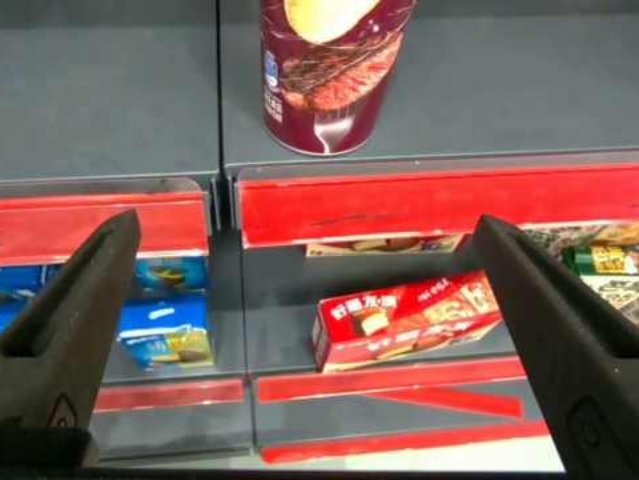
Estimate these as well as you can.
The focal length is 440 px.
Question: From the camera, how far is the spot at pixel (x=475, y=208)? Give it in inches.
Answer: 11.5 in

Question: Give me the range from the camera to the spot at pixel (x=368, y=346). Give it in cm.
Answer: 55.6 cm

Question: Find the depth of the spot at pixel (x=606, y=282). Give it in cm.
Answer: 57.9 cm

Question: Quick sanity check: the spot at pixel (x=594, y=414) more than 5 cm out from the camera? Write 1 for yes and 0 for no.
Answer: 1

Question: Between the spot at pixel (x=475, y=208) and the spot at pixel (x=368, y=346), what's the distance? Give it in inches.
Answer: 12.1 in

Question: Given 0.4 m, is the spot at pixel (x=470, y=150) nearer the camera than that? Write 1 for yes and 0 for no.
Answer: 1

